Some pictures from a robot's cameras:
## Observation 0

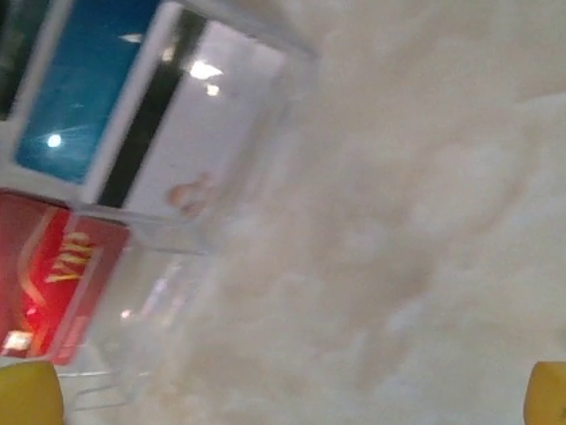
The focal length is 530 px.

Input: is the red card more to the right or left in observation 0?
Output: Left
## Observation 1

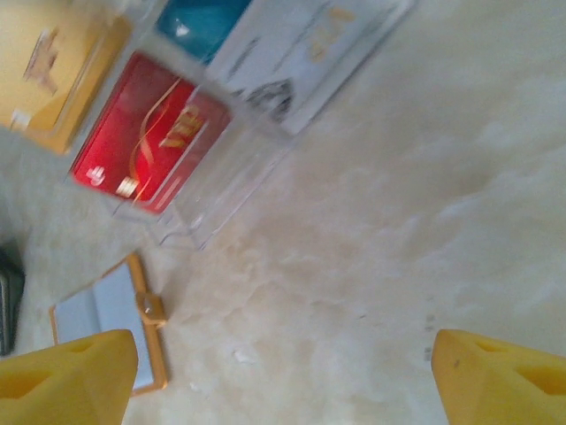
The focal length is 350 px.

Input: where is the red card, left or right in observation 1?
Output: Left
